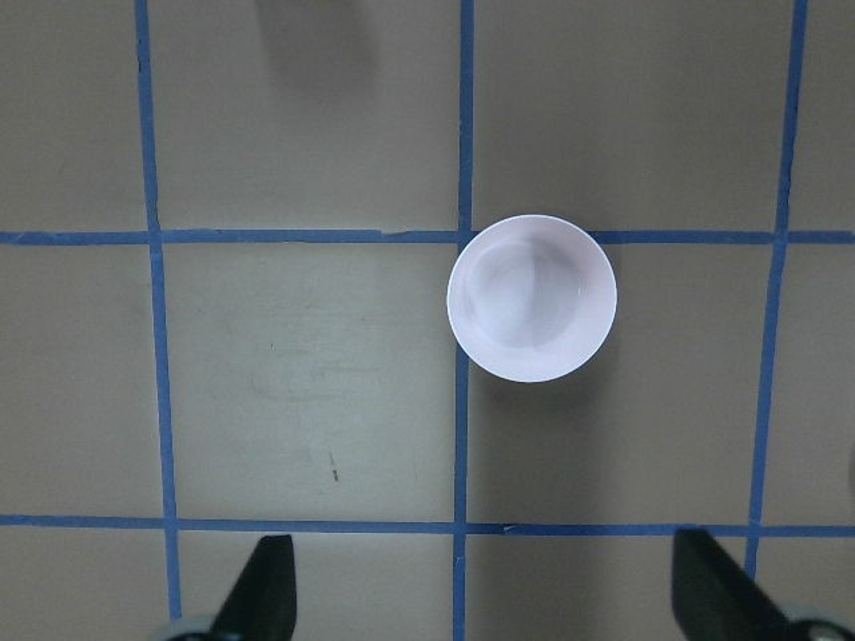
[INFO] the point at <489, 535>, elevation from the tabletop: 0.0 in
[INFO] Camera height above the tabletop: 18.8 in
